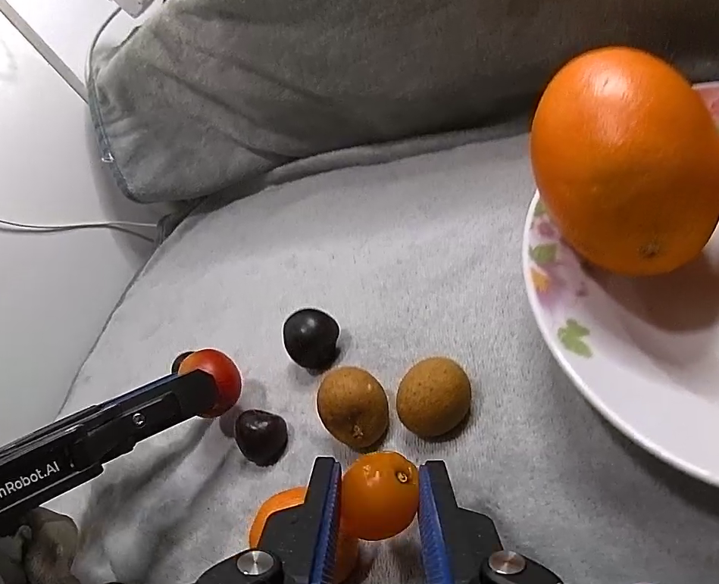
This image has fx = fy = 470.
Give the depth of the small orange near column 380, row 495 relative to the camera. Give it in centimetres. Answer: approximately 11.6 centimetres
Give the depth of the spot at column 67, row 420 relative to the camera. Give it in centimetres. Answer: approximately 16.3 centimetres
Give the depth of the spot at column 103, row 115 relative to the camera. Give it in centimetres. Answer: approximately 41.0 centimetres
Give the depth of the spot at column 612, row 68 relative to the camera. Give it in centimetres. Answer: approximately 11.2 centimetres
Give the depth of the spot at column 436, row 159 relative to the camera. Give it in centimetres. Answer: approximately 28.7 centimetres
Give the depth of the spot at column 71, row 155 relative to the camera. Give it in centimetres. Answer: approximately 42.4 centimetres
